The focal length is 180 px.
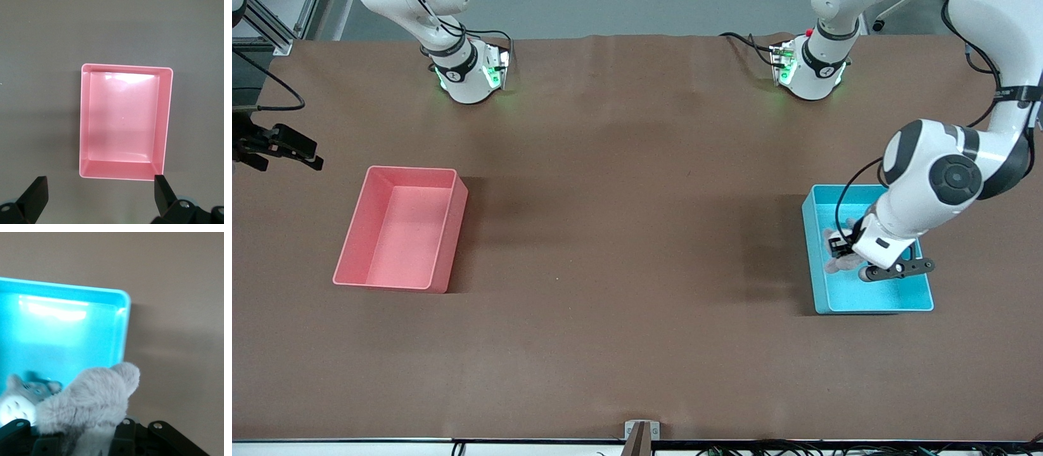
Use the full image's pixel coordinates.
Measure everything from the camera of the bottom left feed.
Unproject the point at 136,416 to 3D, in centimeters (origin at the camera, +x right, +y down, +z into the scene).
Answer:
(4.7, 13.8, 34.3)

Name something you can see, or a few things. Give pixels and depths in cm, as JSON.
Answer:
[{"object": "blue container", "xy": [123, 324], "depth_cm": 22.2}]

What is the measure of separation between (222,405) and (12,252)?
46.5 centimetres

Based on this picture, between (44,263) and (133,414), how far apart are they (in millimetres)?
316

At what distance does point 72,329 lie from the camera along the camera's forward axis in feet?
1.051

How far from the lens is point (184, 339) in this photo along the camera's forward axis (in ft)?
1.061

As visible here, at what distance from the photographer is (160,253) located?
30.5 cm

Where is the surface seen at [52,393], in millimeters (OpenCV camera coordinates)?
(-106, 88, 316)

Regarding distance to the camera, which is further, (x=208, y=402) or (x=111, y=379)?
(x=208, y=402)

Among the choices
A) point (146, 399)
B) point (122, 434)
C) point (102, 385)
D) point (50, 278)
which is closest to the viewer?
point (122, 434)

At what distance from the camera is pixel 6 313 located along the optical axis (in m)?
0.317

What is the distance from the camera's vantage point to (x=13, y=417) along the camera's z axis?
0.264m

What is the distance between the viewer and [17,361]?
12.93 inches

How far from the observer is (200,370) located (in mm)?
331

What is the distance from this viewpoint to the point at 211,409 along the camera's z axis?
1.118 feet

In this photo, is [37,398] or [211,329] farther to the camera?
[211,329]

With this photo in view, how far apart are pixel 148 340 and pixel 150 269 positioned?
12.0 centimetres

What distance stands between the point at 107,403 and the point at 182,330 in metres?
0.253
